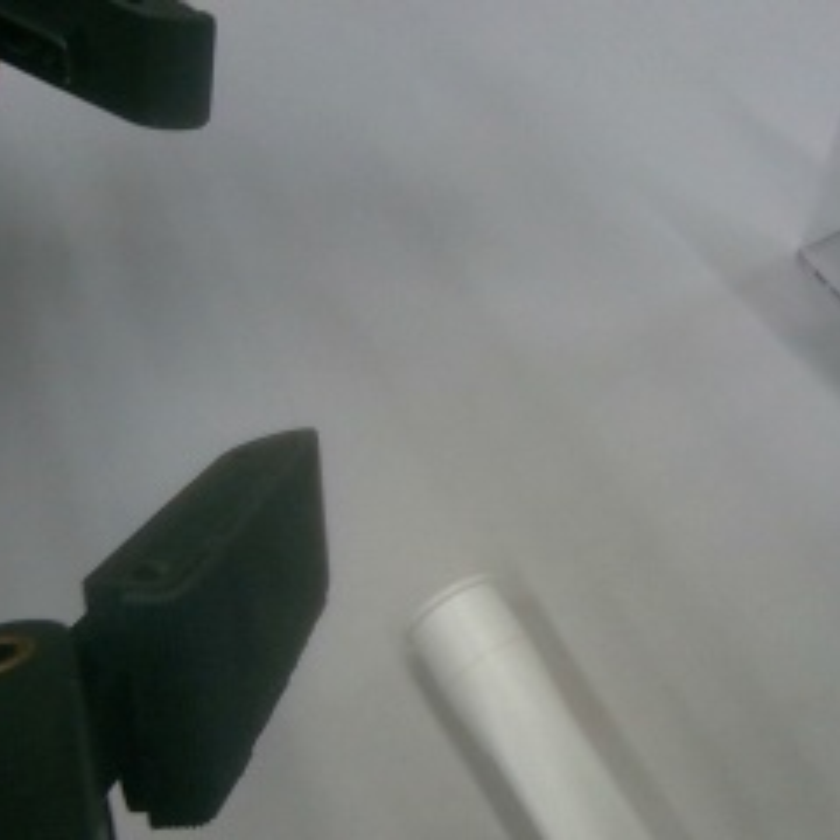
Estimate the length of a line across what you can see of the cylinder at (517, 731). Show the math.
Actual span ≈ 2.1 cm
Endpoints: (485, 751), (565, 702)
Apparent span = √((565 - 485)² + (751 - 702)²) = 94 px
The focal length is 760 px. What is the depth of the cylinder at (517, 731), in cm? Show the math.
Depth = focal length × actual span / apparent span = 760 × 2.1 / 94 = 17.0 cm
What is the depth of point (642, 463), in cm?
22.5
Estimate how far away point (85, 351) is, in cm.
25.6
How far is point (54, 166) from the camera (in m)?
0.308
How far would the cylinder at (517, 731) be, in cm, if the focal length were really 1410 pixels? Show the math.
Depth = focal length × actual span / apparent span = 1410 × 2.1 / 94 = 31.5 cm
